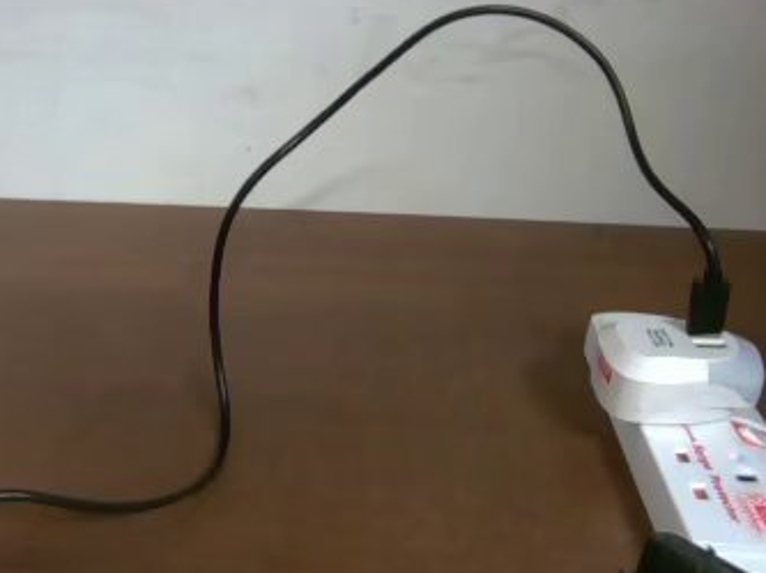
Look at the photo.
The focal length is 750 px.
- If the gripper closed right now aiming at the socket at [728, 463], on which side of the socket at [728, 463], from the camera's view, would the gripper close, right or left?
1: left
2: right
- 1
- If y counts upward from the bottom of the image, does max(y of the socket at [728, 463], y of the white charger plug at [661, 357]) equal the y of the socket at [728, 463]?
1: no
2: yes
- 1
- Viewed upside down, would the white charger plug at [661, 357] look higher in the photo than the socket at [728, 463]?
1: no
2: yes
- 1
